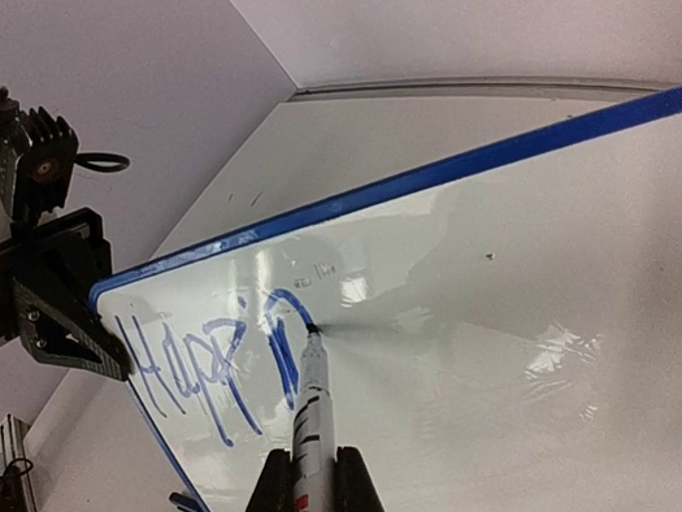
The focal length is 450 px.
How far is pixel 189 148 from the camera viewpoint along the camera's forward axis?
2.195 ft

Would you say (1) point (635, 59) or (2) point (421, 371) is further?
(1) point (635, 59)

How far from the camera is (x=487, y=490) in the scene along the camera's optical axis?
145 millimetres

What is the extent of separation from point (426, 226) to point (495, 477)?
0.318ft

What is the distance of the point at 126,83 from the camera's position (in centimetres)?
57.4

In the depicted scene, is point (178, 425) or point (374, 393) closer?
point (374, 393)

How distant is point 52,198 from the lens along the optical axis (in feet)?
0.63

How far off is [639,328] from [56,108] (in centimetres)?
66.9

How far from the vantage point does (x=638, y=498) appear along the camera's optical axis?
0.402 feet

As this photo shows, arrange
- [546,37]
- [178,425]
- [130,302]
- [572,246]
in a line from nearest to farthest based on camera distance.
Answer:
[572,246], [130,302], [178,425], [546,37]

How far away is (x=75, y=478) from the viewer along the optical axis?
0.42 m

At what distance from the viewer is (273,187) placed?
559mm

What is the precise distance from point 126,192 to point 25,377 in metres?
0.34

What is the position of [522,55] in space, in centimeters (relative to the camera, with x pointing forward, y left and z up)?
(43.1, -20.3, 21.8)

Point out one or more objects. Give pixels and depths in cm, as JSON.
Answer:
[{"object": "slim marker pen", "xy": [311, 426], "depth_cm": 10.1}]

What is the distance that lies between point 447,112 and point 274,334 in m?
0.39

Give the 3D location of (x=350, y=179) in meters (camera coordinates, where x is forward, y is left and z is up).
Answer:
(0.481, -0.010, 0.082)

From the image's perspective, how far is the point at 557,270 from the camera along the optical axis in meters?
0.11
